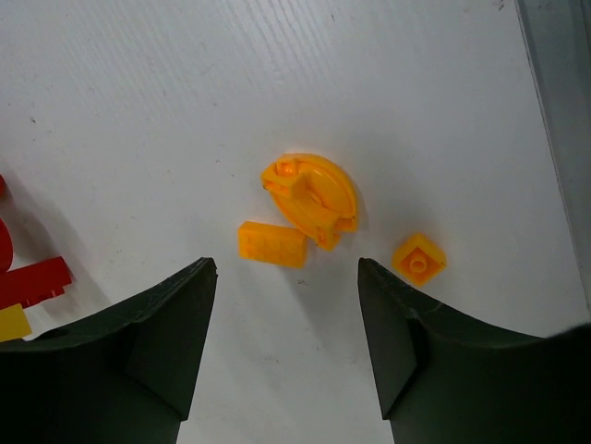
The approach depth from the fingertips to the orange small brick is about 0.7 inches.
